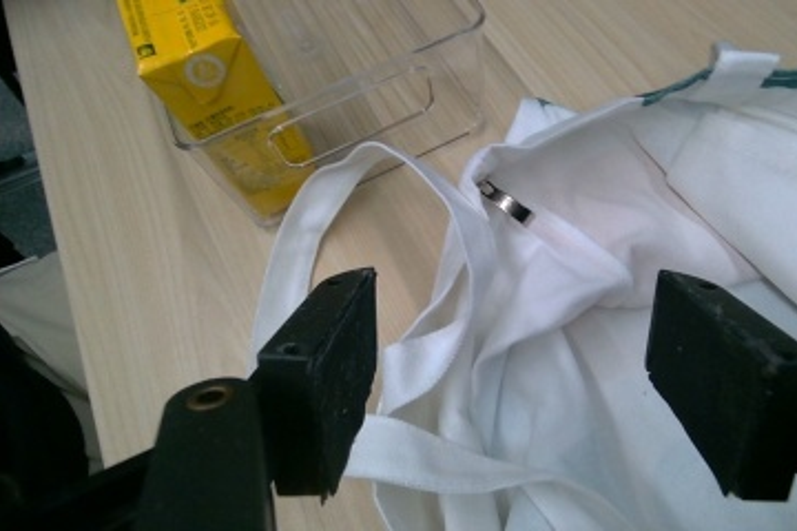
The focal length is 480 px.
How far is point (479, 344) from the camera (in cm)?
20.9
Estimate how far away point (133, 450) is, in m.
0.233
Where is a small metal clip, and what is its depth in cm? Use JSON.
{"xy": [494, 193], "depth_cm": 24.3}
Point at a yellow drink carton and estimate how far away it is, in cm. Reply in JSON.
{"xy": [202, 71], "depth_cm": 18.8}
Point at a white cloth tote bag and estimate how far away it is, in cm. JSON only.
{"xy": [744, 180], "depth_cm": 22.8}
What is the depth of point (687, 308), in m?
0.087
